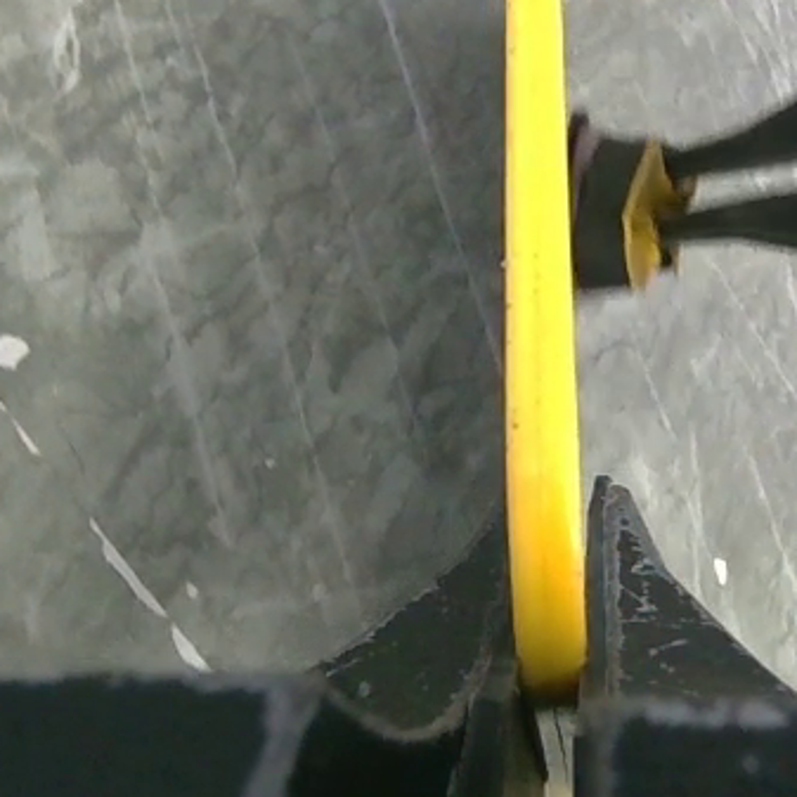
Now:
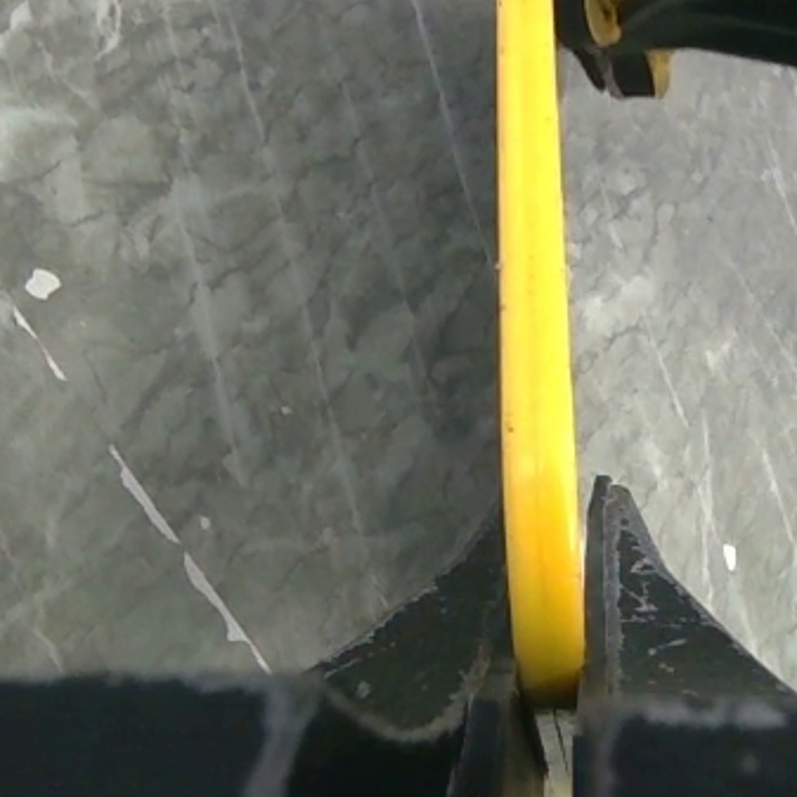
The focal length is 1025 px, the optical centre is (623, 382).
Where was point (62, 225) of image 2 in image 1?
[28, 286]
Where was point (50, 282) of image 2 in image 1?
[19, 349]
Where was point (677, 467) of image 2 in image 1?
[666, 483]
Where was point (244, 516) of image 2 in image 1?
[233, 580]
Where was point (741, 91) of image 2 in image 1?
[718, 81]
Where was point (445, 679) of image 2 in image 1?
on the gripper
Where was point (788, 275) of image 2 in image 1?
[770, 272]
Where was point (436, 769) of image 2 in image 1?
on the gripper
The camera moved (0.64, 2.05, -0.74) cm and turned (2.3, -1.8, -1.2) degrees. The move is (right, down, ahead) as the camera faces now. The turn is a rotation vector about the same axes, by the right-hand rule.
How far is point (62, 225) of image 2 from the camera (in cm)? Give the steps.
In image 1: (28, 286)
Lens distortion: small
Without the rotation = (28, 286) rotated by (-2.3, 1.8, 1.2) degrees = (74, 317)
Parallax in y = 317 - 225 = 92 px
Pixels from centre = 317 - 382 = -65 px
Depth = (focal length * move down - pixels from centre * move ahead) / parallax = (1025 * 2.05 - (-65) * (-0.74)) / 92 = (2101.25 - 48.1) / 92 = 2053.15 / 92 = 22.3 cm
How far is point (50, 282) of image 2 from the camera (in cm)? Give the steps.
In image 1: (19, 349)
Lens distortion: small
Without the rotation = (19, 349) rotated by (-2.3, 1.8, 1.2) degrees = (62, 378)
Parallax in y = 378 - 282 = 96 px
Pixels from centre = 378 - 382 = -4 px
Depth = (focal length * move down - pixels from centre * move ahead) / parallax = (1025 * 2.05 - (-4) * (-0.74)) / 96 = (2101.25 - 2.96) / 96 = 2098.29 / 96 = 21.9 cm
